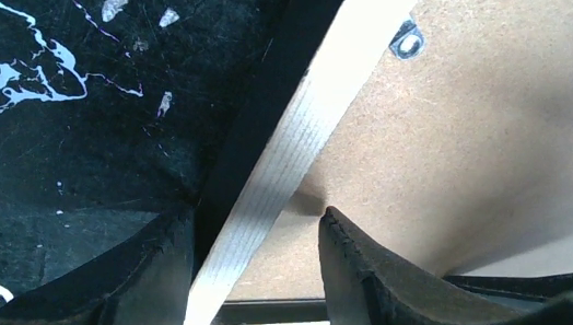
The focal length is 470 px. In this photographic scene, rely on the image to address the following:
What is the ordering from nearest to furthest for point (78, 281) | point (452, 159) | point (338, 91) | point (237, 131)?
point (78, 281)
point (338, 91)
point (237, 131)
point (452, 159)

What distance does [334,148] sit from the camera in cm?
13.4

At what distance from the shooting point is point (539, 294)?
0.181 m

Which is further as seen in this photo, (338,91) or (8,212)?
(8,212)

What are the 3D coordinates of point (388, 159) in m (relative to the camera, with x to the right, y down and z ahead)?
(0.031, -0.001, 0.144)

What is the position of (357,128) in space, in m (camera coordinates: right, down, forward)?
(0.019, -0.009, 0.131)

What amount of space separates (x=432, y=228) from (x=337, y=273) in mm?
83

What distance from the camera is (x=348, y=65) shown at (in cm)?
10.0

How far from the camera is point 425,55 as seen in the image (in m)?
0.118

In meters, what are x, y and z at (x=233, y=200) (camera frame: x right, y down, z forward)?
(-0.014, 0.010, 0.126)

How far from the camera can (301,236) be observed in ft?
0.533

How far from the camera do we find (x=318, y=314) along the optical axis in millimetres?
198

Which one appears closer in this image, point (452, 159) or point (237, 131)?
point (237, 131)

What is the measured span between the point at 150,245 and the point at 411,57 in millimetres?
76

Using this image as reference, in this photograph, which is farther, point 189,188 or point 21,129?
point 189,188

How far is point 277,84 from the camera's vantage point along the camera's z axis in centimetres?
10.9

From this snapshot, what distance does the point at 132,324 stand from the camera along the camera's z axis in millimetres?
77

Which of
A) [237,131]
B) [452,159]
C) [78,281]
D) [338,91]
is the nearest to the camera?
[78,281]

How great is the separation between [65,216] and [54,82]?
0.049m

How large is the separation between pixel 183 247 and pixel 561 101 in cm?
12.0

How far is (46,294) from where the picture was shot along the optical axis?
0.076 m

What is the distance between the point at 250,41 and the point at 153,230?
0.052 metres

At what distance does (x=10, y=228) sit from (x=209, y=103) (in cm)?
7.1
